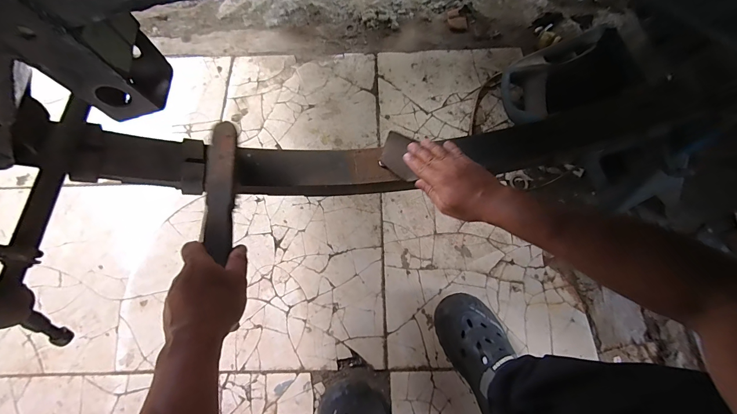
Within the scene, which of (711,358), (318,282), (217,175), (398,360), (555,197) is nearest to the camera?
(711,358)

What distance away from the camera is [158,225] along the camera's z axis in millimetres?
742

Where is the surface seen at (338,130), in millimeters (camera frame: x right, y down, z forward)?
(-76, -189, 829)

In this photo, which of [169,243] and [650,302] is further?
[169,243]

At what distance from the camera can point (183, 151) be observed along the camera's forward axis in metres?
0.442

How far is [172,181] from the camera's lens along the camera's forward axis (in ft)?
1.430

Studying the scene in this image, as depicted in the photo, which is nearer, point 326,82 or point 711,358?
point 711,358

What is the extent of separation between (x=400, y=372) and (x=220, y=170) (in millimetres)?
474

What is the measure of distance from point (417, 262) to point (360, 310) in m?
0.154

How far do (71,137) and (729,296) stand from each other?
0.621 metres

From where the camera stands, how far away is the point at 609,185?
0.721 metres

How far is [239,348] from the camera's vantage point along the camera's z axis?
0.643 metres

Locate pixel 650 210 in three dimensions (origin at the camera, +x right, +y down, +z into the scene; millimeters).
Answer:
(601, 8, 711)

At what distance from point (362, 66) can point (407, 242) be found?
49.6 centimetres

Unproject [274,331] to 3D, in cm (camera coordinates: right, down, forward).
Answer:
(-18.4, 24.6, 65.6)

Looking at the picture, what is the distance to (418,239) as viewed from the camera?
726mm

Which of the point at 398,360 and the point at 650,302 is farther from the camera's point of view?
the point at 398,360

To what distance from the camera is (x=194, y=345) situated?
26.8cm

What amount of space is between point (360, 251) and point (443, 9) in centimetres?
73.4

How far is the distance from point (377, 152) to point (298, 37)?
0.608 m

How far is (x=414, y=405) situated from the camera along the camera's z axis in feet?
1.948

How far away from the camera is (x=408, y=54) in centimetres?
90.3

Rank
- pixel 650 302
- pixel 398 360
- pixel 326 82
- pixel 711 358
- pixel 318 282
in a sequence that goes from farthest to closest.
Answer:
1. pixel 326 82
2. pixel 318 282
3. pixel 398 360
4. pixel 650 302
5. pixel 711 358
